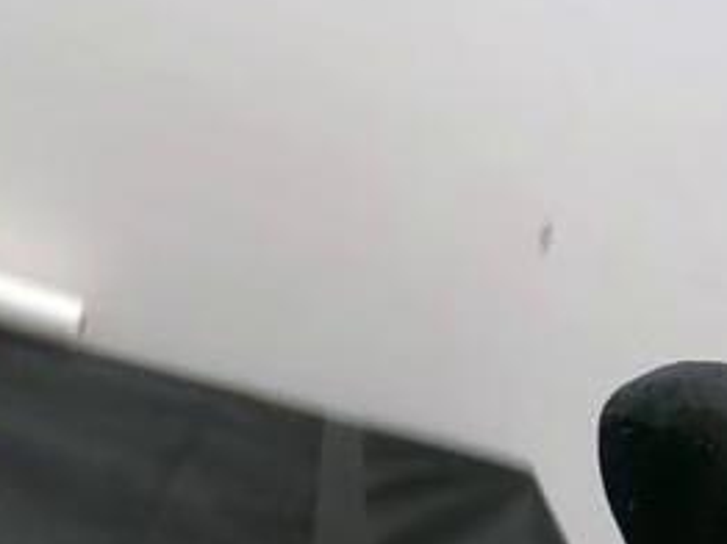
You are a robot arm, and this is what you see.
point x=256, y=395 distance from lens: 23 in.
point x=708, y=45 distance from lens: 22 in.
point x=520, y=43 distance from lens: 22 in.
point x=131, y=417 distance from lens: 21 in.
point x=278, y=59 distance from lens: 22 in.
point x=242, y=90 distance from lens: 22 in.
